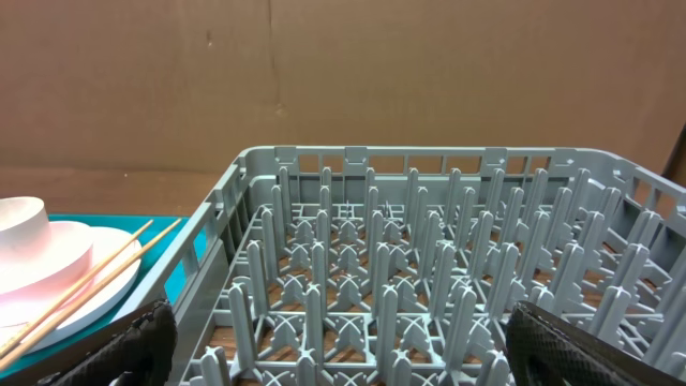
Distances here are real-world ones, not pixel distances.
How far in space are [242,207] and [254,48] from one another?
27.3 cm

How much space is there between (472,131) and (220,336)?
19.22 inches

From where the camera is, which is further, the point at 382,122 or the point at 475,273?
the point at 382,122

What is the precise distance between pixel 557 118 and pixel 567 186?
15.1 centimetres

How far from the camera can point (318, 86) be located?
0.567 meters

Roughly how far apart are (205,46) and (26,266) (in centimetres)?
39.1

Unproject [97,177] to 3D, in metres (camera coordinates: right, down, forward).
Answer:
(-0.441, -0.025, 0.627)

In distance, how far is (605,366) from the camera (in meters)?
0.061

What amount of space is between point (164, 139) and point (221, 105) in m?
0.131

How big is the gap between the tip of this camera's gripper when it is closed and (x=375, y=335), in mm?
229

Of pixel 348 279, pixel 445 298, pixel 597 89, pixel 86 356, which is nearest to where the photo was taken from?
pixel 86 356

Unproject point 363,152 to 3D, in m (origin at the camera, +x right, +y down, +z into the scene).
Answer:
(0.032, -0.052, 0.465)

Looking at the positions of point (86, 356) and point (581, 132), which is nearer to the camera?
point (86, 356)

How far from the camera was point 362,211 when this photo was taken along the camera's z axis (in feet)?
1.588

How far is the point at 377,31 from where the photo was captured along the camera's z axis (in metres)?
0.527

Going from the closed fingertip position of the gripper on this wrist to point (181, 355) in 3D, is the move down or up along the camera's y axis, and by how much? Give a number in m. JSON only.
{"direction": "down", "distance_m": 0.085}

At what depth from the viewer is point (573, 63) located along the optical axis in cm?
53.1

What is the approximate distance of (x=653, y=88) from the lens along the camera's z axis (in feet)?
1.772

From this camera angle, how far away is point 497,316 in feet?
1.002

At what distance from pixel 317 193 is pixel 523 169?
11.37 inches

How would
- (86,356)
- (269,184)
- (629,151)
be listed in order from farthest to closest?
(629,151) > (269,184) > (86,356)

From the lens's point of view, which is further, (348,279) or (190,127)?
(190,127)

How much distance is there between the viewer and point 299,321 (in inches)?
11.92

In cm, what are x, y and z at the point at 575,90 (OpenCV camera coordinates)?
(37.4, -16.0, 54.8)

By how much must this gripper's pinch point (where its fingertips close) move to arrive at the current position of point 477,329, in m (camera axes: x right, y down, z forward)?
(0.110, 0.075, 0.181)

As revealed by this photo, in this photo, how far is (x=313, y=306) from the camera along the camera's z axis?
237 millimetres

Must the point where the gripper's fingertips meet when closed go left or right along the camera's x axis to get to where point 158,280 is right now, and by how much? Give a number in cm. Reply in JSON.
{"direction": "left", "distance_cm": 12.2}
